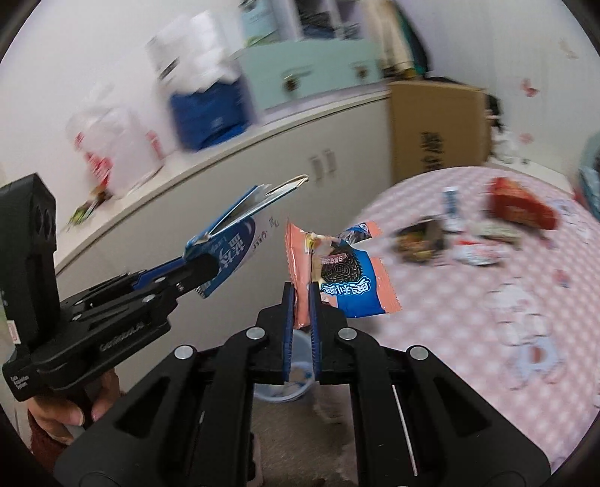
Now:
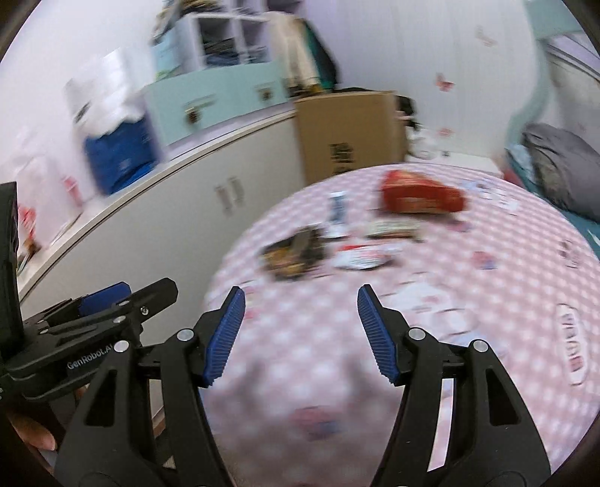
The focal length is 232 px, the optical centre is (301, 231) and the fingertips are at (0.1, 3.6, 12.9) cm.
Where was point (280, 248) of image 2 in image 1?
[411, 232]
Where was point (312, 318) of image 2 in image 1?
[436, 303]
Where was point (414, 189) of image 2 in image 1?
[519, 201]
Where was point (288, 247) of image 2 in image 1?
[421, 233]
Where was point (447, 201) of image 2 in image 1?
[542, 218]
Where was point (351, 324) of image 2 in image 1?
[468, 313]
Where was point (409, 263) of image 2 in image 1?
[510, 267]
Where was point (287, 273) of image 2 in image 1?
[416, 257]
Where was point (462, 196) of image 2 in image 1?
[554, 217]
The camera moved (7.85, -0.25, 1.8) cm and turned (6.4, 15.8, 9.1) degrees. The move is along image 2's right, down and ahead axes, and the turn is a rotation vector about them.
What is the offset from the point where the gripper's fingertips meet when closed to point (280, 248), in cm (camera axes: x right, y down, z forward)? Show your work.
Match in image 1: (411, 232)
Lens distortion: too large to triangulate
Estimated depth ≈ 24.7 cm
Right of the camera = (x - centre x) · depth / focal length = (280 - 301) · 24.7 / 232 = -2.2 cm
Down from the camera = (y - centre y) · depth / focal length = (248 - 231) · 24.7 / 232 = 1.8 cm
Offset = (right, down, depth) - fingertips = (-2.2, 1.8, 24.7) - (0.1, 3.6, 12.9) = (-2.3, -1.8, 11.8) cm
Would the fingertips close on that exact spot? no
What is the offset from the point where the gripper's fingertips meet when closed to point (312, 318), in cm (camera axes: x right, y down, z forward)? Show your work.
Match in image 1: (436, 303)
Lens distortion: too large to triangulate
Estimated depth ≈ 19.5 cm
Right of the camera ≈ 1.0 cm
Down from the camera ≈ 7.8 cm
Offset = (right, down, depth) - fingertips = (1.0, 7.8, 19.5) - (0.1, 3.6, 12.9) = (0.9, 4.2, 6.6) cm
Would the fingertips close on that exact spot? no
